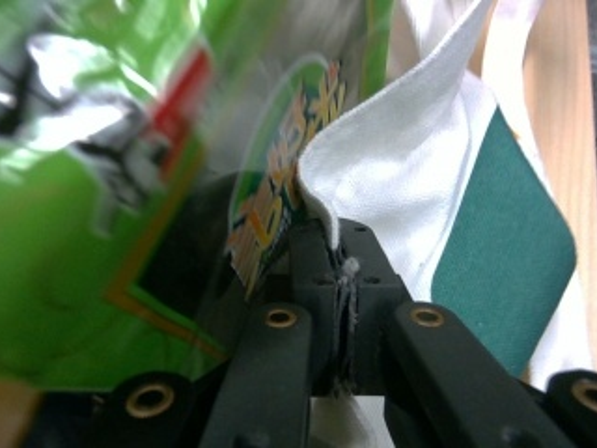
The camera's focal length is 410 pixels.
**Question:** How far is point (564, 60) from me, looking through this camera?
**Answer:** Maybe 8.3 inches.

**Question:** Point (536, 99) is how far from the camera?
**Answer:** Estimated at 7.9 inches.

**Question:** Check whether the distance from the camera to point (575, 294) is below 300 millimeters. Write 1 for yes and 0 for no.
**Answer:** 1

